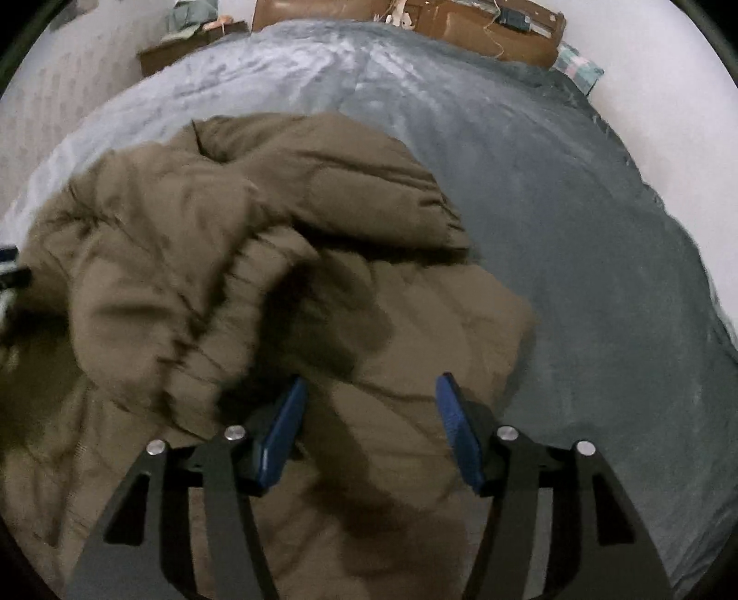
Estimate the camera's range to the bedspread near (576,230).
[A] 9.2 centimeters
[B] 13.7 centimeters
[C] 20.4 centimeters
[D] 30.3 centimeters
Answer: D
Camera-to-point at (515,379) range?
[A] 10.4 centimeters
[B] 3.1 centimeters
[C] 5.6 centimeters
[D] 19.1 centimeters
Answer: D
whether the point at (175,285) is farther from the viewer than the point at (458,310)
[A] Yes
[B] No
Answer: B
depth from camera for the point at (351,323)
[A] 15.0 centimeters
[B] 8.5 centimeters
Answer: A
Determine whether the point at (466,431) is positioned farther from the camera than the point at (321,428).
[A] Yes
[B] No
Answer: B
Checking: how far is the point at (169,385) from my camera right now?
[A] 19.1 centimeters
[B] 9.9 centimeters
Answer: B
